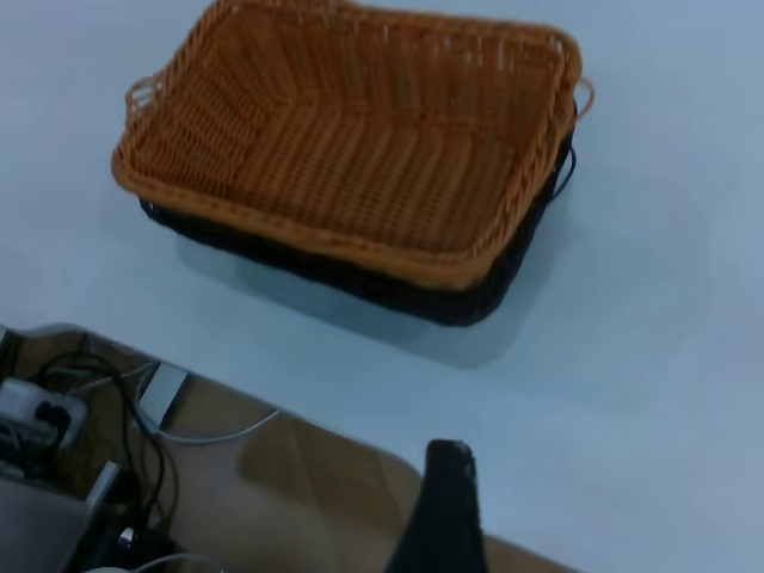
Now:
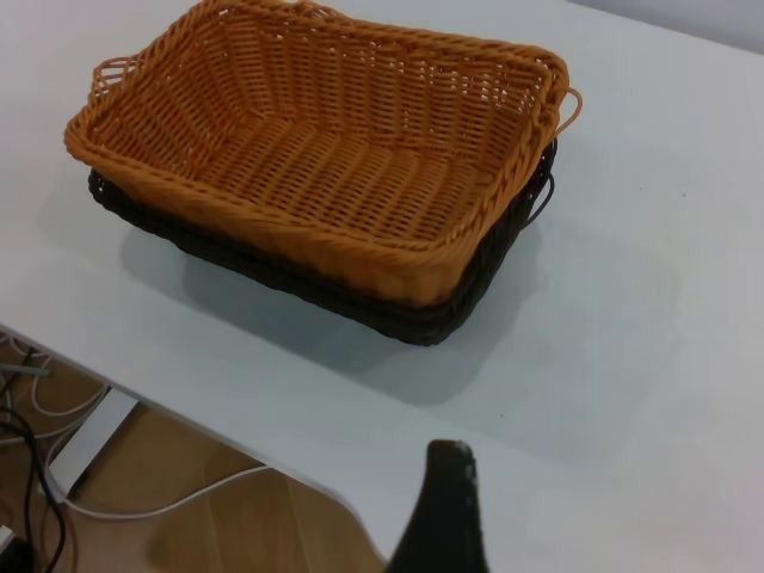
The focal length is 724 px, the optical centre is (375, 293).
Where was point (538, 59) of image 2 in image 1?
[551, 38]
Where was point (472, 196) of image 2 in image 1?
[497, 172]
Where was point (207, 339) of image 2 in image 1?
[267, 326]
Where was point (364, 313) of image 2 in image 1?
[405, 306]
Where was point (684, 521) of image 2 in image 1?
[715, 458]
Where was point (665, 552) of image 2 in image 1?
[698, 488]
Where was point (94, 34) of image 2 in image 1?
[114, 19]
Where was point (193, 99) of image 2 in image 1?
[221, 100]
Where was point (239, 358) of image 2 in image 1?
[298, 341]
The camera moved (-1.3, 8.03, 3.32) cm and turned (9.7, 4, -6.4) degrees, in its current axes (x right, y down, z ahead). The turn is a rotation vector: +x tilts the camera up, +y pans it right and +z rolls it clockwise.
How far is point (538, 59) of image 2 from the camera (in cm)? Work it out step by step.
Same point in image 1: (551, 38)
Lens distortion: small
Without the rotation = (551, 38) rotated by (-9.7, -4, 6.4) degrees = (511, 189)
Shift in y = 189 - 59 = 130 px
Pixels from centre = 189 - 293 = -104 px
Depth = (focal length × move down - pixels from centre × move ahead) / shift = (724 × 8.03 - (-104) × 3.32) / 130 = (5813.72 - (-345.28)) / 130 = 6159 / 130 = 47.4 cm
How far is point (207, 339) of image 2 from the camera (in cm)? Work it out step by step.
Same point in image 1: (267, 326)
Lens distortion: small
Without the rotation = (267, 326) rotated by (-9.7, -4, 6.4) degrees = (202, 436)
Shift in y = 436 - 339 = 97 px
Pixels from centre = 436 - 293 = 143 px
Depth = (focal length × move down - pixels from centre × move ahead) / shift = (724 × 8.03 - 143 × 3.32) / 97 = (5813.72 - 474.76) / 97 = 5338.96 / 97 = 55.0 cm
